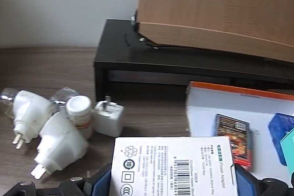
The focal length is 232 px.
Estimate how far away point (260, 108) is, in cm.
41.0
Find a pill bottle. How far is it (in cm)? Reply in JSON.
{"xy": [79, 114], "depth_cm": 27.2}
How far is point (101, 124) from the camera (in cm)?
30.5
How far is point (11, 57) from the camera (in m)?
0.433
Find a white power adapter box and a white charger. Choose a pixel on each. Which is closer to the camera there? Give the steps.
White power adapter box: pixel (173, 179), depth ≈ 12.7 cm
White charger: pixel (110, 117), depth ≈ 29.4 cm
Comparison: 12.7 < 29.4
Answer: white power adapter box
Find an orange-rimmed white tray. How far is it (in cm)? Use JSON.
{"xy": [240, 92], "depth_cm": 38.7}
